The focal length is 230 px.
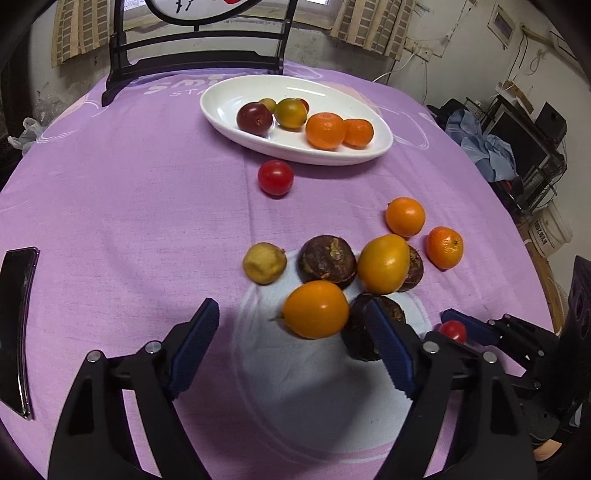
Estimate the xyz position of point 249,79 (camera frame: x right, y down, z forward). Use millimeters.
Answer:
(-69, -263, 291)

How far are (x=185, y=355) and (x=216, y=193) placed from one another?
0.464 feet

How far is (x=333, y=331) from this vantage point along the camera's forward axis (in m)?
0.121

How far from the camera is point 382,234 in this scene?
19.8 cm

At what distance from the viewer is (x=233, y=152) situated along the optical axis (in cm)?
21.7

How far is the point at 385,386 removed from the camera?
0.405ft

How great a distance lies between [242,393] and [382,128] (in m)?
0.338

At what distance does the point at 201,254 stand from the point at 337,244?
0.096m

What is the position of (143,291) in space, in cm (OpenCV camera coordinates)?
(-9.9, 3.2, 12.6)

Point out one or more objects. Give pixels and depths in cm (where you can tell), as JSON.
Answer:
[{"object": "orange fruit", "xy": [316, 309], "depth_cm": 11.7}, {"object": "plate", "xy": [229, 92], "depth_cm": 26.9}, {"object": "lone tomato", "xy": [275, 177], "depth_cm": 17.8}, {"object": "dark fruit", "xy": [369, 332]}]

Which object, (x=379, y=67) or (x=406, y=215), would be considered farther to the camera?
(x=379, y=67)

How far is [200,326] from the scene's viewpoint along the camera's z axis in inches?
3.46

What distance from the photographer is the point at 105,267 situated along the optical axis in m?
0.125

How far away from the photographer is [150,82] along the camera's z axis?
0.309 meters

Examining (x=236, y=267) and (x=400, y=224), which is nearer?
(x=236, y=267)

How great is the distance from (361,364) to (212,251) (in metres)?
0.129

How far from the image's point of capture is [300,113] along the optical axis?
23.4 centimetres

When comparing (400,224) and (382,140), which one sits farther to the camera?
(382,140)
